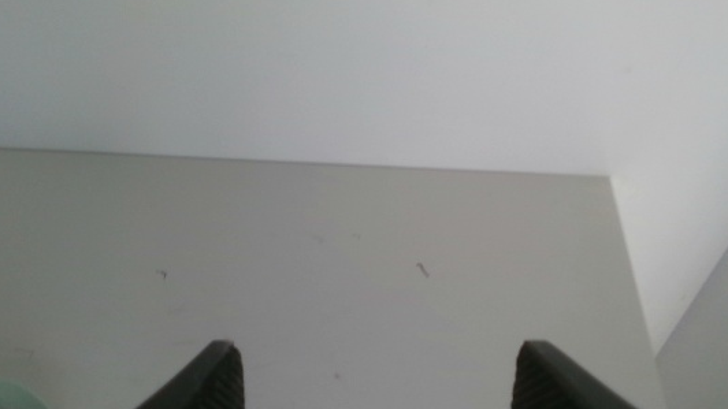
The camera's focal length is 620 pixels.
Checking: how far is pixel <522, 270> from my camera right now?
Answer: Around 51.7 cm.
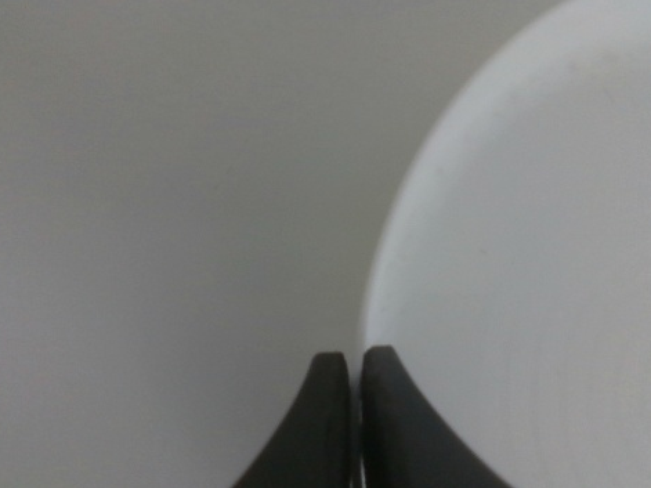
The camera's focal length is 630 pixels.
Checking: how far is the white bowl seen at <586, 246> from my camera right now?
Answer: Around 14.1 cm.
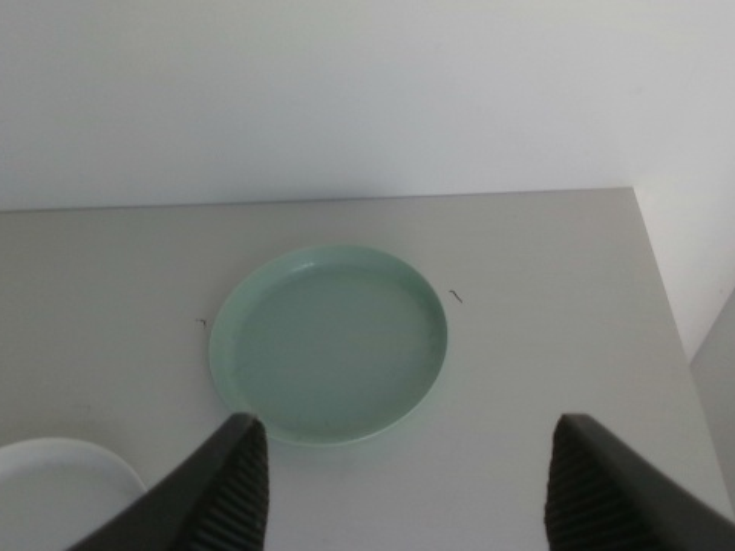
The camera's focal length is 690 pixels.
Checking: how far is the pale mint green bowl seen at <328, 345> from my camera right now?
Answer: Around 54.8 cm.
